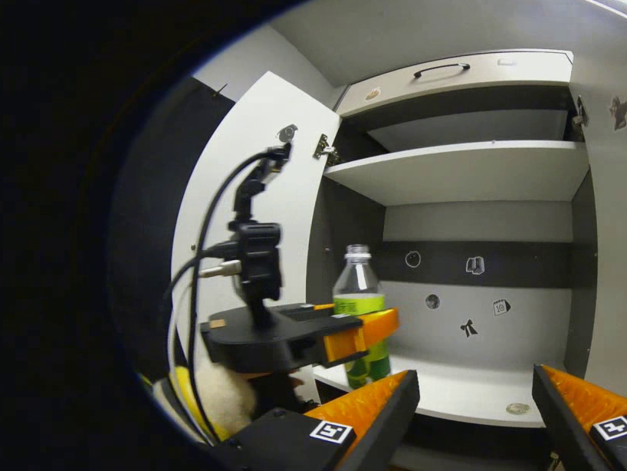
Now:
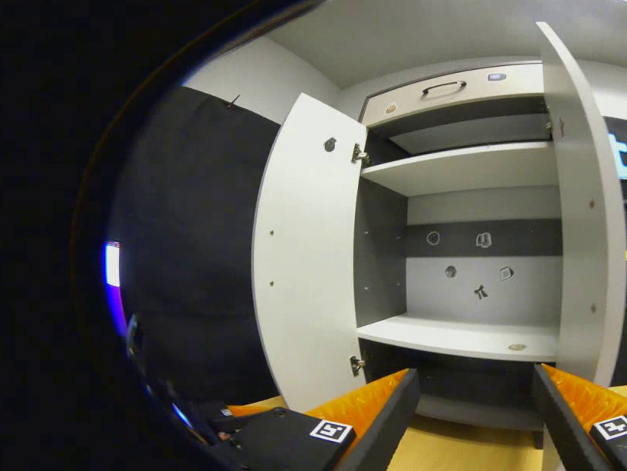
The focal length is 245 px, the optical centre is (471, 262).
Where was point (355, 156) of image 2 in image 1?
[319, 150]
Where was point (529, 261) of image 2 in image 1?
[529, 295]
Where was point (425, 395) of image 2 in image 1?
[408, 443]
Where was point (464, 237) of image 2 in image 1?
[452, 260]
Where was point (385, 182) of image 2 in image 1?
[357, 185]
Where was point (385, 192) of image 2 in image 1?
[356, 199]
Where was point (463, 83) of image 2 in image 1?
[466, 65]
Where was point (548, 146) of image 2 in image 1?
[574, 146]
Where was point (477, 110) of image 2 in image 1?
[481, 98]
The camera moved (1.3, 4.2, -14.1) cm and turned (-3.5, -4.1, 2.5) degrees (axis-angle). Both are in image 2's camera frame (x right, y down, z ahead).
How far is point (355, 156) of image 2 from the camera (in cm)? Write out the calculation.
Match in image 1: (319, 150)
Lens distortion: too large to triangulate
Estimated depth: about 50.8 cm
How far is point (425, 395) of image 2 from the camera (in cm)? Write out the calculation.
Match in image 1: (408, 443)
Lens distortion: too large to triangulate
Estimated depth: about 59.6 cm
